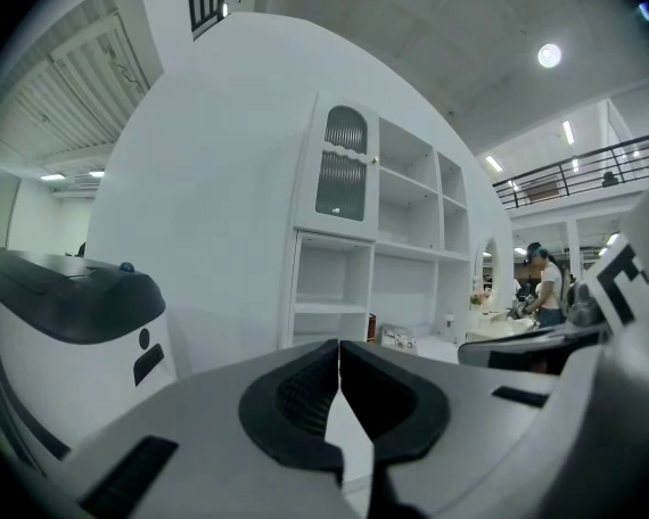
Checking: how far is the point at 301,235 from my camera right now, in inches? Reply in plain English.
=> The point at 301,235 is at a depth of 21.4 in.
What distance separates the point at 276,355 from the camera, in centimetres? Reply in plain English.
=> The z-distance from the camera to the point at 276,355 is 8.7 cm.
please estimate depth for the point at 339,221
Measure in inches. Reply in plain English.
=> From the viewpoint of this photo, the point at 339,221 is 22.4 in away.
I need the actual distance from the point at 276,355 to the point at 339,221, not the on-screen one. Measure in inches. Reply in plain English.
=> The direct distance between the point at 276,355 and the point at 339,221 works out to 20.5 in.
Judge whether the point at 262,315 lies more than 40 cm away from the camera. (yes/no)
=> yes
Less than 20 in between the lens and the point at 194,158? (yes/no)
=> no
